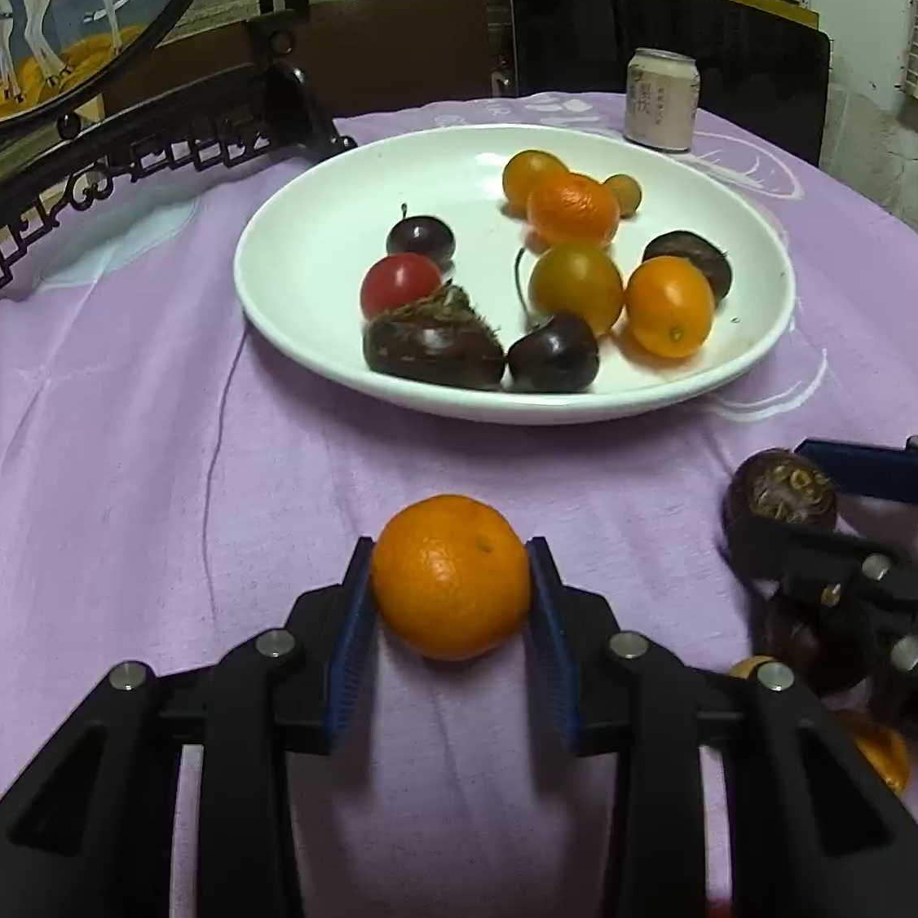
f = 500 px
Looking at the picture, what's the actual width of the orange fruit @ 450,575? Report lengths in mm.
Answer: 35 mm
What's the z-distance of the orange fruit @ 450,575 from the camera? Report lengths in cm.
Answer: 9.8 cm
